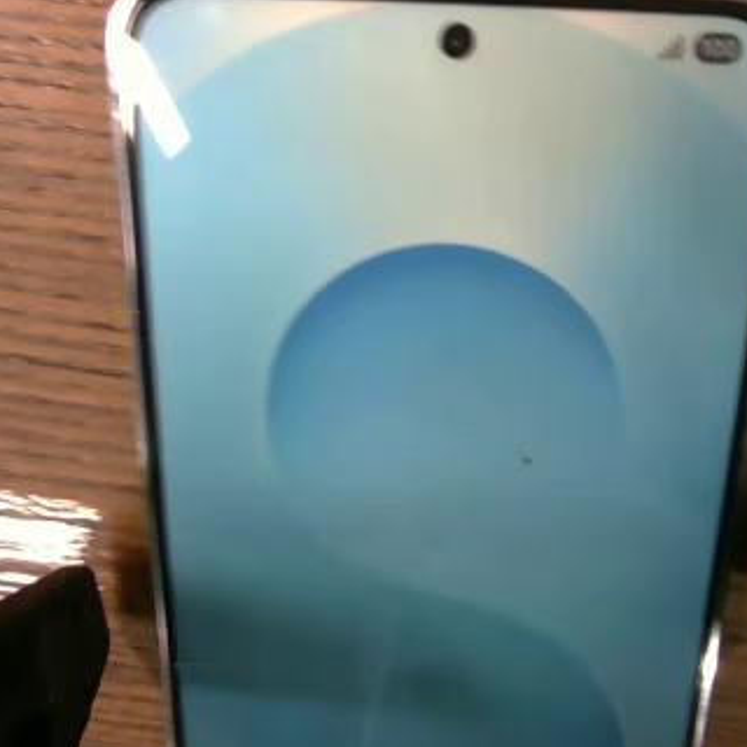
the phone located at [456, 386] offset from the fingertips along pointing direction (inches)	0.2
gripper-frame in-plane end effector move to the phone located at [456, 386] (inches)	0.1 to the left / 1.1 up
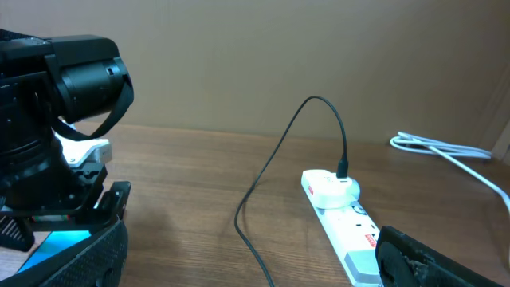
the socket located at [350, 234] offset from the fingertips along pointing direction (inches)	6.7
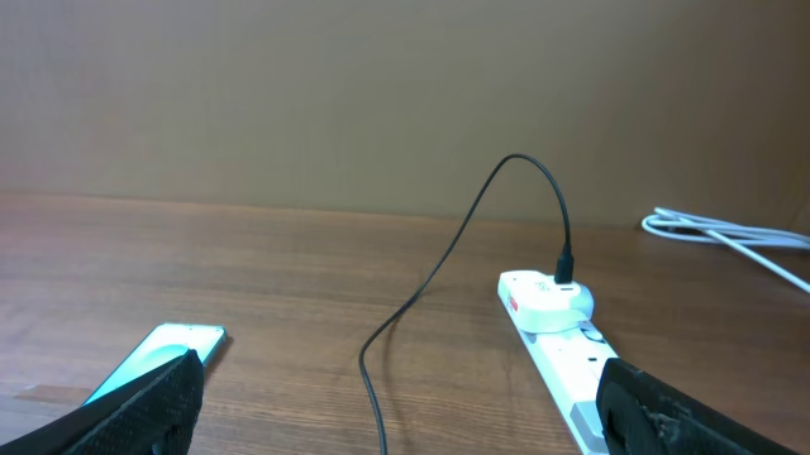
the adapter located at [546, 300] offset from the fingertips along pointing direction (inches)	8.7
